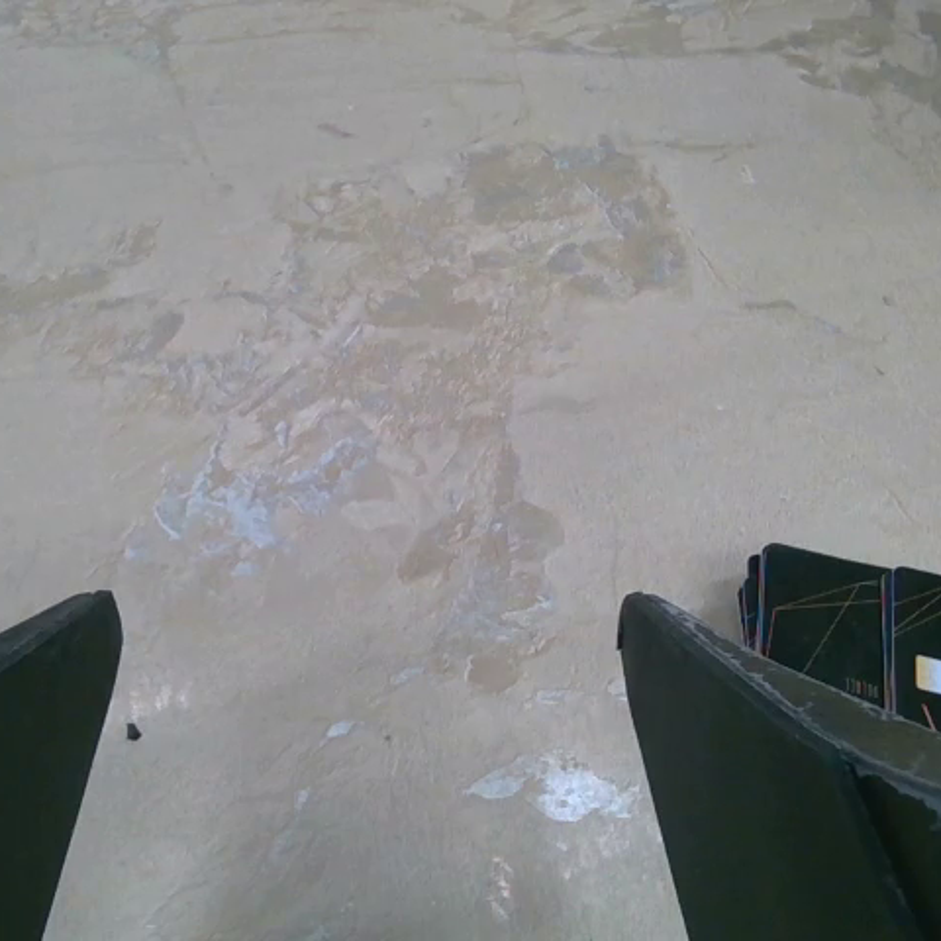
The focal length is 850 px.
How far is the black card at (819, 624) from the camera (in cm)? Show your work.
True span ≈ 3.0 cm
Edges: (759, 622), (880, 627)
Apparent span = √((880 - 759)² + (627 - 622)²) = 121 px
Depth = focal length · true span / apparent span = 850 · 3.0 / 121 = 21.1 cm
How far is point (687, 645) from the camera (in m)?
0.12
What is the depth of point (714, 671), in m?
0.10
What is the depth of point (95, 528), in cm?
24.7
